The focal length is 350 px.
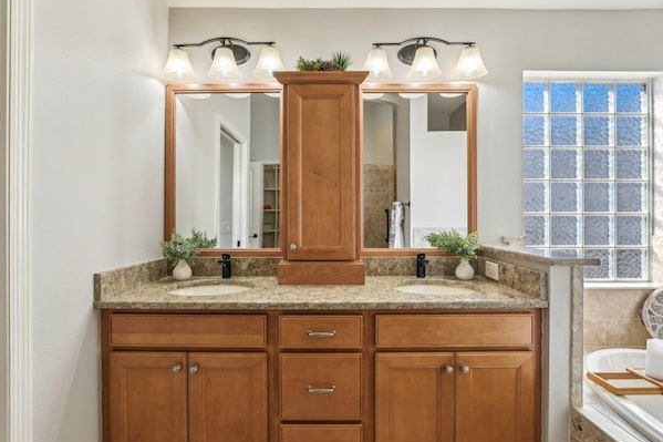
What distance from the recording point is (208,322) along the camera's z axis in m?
1.37

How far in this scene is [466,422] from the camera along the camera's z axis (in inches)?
54.0

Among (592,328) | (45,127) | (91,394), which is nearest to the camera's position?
(45,127)

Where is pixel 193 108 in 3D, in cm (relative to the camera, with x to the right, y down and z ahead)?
(-80, -65, 202)

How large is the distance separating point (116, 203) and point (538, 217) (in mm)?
2234

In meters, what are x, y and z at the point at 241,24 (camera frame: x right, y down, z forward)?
(-0.52, -1.14, 2.03)

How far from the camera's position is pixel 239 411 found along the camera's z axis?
1.37 metres

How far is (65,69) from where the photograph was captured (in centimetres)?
119

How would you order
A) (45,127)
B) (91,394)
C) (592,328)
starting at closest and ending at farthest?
1. (45,127)
2. (91,394)
3. (592,328)

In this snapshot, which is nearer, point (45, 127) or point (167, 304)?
point (45, 127)

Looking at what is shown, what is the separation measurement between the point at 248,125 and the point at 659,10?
245cm

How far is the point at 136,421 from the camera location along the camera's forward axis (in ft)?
4.45

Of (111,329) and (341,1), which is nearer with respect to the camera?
(111,329)

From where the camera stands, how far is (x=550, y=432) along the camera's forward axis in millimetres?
1364

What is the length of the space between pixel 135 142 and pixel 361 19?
1.42 m

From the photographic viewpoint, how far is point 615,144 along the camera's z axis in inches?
81.4

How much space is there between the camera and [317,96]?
1742 millimetres

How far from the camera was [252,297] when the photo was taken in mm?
1448

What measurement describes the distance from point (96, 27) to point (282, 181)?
3.24ft

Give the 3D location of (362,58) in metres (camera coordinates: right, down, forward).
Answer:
(0.18, -0.94, 2.03)

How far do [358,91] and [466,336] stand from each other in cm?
125

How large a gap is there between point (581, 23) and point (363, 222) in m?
1.71

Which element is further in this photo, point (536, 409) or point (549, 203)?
point (549, 203)
